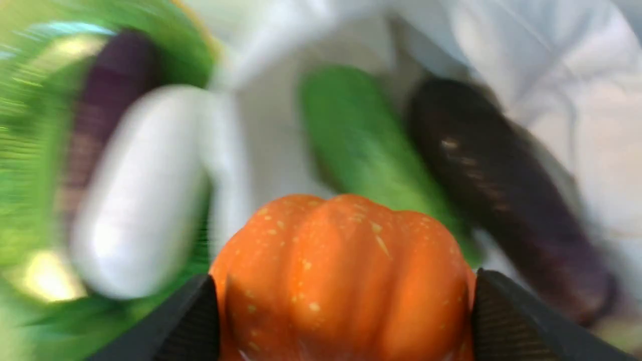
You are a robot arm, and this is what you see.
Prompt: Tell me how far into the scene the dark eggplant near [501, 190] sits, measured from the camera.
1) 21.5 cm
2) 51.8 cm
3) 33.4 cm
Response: 1)

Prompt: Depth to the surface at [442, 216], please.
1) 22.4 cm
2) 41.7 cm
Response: 1)

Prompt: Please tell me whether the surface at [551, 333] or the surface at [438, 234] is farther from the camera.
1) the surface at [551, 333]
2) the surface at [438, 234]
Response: 2)

